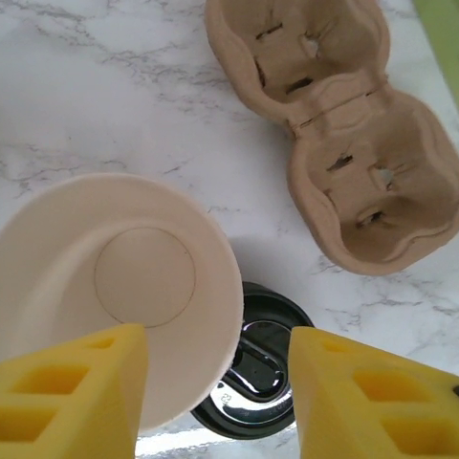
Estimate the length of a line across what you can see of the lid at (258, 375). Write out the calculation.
True size: about 8.5 cm
Edges: (234, 438), (289, 300)
Size in pixels = sqrt((289 - 234)^2 + (438 - 300)^2) = 149 px
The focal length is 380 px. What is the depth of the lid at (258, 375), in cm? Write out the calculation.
Depth = focal length * true size / size in pixels = 380 * 8.5 / 149 = 21.7 cm
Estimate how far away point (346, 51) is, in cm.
25.2
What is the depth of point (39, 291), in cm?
15.0
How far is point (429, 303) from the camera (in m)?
0.28
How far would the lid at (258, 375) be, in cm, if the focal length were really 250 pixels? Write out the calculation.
Depth = focal length * true size / size in pixels = 250 * 8.5 / 149 = 14.3 cm
